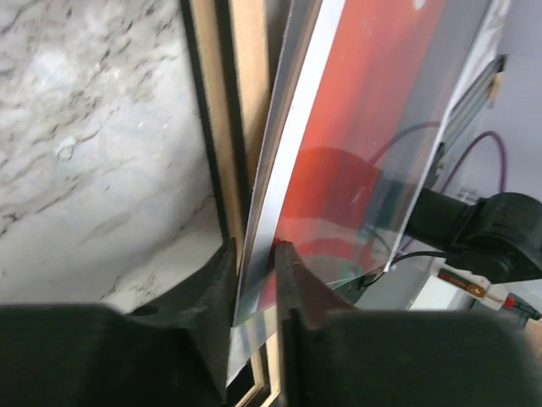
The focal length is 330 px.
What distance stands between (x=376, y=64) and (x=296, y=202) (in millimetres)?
93

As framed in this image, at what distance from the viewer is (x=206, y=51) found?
12.1cm

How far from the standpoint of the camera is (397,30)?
0.630 ft

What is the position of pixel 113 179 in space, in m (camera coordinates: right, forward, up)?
(-0.056, 0.117, 0.010)

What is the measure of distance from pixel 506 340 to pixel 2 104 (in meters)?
0.115

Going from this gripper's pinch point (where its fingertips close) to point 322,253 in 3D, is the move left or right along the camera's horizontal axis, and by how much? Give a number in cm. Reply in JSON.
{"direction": "right", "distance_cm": 3.8}

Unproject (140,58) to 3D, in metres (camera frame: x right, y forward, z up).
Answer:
(-0.043, 0.107, 0.048)

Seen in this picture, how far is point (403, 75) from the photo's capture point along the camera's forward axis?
8.81 inches

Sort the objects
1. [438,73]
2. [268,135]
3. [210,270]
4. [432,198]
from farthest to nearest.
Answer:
[432,198] > [438,73] > [268,135] > [210,270]

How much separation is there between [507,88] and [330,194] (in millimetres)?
506

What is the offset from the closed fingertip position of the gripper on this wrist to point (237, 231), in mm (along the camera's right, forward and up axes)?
(-12, 23, 6)

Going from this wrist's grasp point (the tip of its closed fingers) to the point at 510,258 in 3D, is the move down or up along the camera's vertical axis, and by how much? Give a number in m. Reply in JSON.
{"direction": "down", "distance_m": 0.029}

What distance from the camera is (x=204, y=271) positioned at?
0.104m

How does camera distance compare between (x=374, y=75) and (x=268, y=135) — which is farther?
(x=374, y=75)

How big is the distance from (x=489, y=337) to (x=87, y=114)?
0.371 feet

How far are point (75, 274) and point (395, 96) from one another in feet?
0.696

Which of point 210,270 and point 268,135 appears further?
point 268,135

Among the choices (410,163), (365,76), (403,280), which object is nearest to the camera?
(365,76)

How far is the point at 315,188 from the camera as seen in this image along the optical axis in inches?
7.04

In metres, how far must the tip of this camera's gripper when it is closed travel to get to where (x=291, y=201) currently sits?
0.029

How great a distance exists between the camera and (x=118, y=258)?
0.132 meters

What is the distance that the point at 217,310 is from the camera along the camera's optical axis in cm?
7.6

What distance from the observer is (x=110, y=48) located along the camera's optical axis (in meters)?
0.099

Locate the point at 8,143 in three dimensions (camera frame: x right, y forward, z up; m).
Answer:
(-0.073, 0.090, 0.017)

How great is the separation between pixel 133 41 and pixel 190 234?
8.4 cm

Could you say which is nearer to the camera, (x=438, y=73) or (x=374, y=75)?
(x=374, y=75)

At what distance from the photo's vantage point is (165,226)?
143mm
